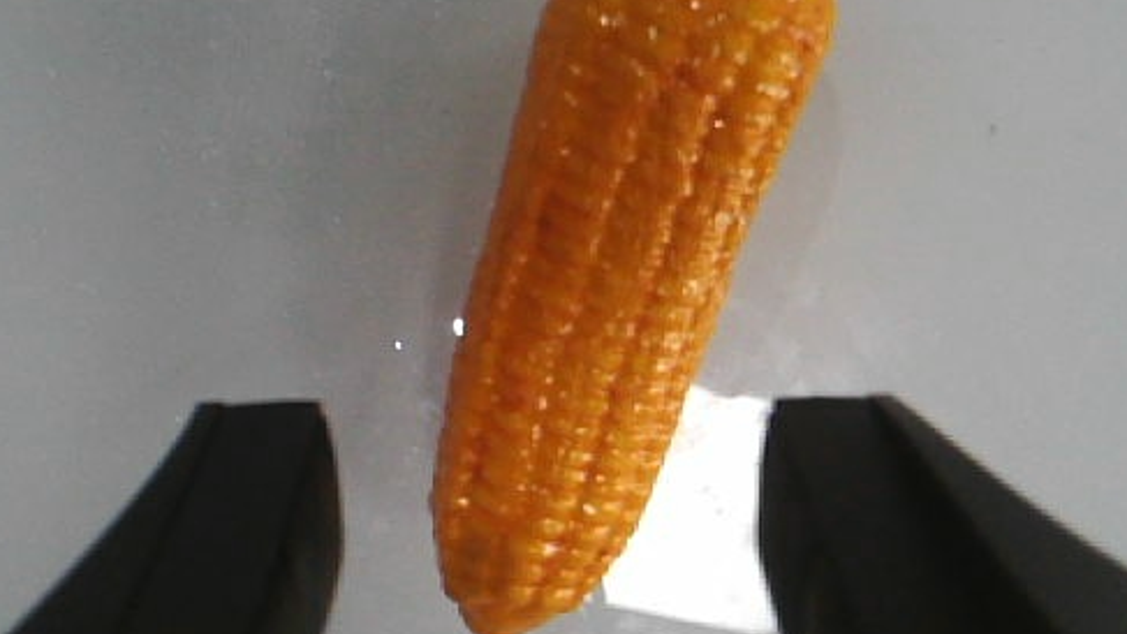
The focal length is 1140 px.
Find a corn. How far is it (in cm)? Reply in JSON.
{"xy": [683, 33], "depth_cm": 17.0}
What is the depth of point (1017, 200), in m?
0.214
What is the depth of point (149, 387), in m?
0.222
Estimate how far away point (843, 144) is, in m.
0.214
